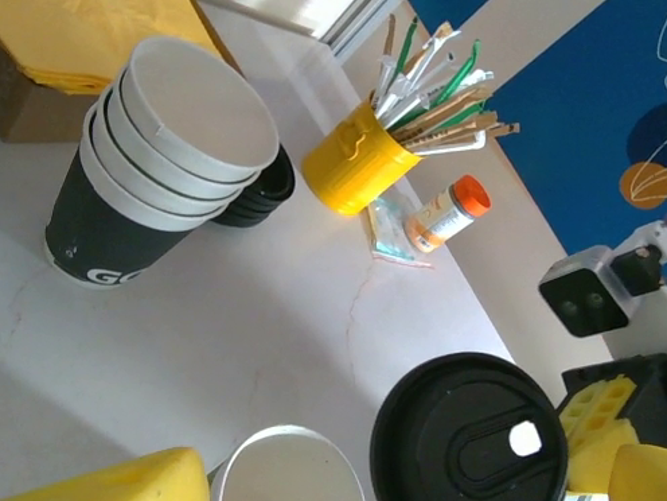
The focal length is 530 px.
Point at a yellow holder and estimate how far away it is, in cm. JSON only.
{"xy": [358, 162], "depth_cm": 56.1}
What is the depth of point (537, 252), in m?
0.765
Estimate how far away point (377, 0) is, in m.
0.806
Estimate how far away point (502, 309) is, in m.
0.803
